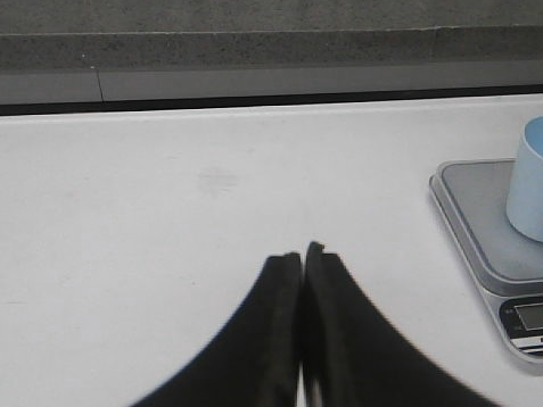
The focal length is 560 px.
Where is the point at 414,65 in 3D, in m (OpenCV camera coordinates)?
(0.168, -0.162, 0.639)

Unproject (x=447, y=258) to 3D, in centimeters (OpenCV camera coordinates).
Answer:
(15.2, 4.7, 47.8)

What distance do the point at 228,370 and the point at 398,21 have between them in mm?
598

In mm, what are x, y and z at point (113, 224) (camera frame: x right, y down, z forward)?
(-139, 18, 504)

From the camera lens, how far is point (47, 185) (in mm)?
541

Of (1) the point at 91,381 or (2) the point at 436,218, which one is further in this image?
(2) the point at 436,218

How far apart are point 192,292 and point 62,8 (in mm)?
365

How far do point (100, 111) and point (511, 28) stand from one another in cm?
47.4

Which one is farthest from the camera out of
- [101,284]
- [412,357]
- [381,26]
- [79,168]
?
[381,26]

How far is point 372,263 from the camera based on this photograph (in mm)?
474

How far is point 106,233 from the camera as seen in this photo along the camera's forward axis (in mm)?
496

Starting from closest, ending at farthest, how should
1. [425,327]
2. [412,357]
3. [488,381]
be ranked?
[412,357] < [488,381] < [425,327]

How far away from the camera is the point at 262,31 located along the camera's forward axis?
0.58 m

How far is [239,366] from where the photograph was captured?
0.256 ft

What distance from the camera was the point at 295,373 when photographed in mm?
95

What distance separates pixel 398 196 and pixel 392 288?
0.12m

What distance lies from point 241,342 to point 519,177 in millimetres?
394

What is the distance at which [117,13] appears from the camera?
607mm

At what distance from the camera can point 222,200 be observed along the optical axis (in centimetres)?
53.0

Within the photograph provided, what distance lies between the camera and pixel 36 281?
0.46 meters

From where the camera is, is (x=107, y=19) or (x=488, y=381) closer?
(x=488, y=381)

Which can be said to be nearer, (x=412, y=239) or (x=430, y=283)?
(x=430, y=283)
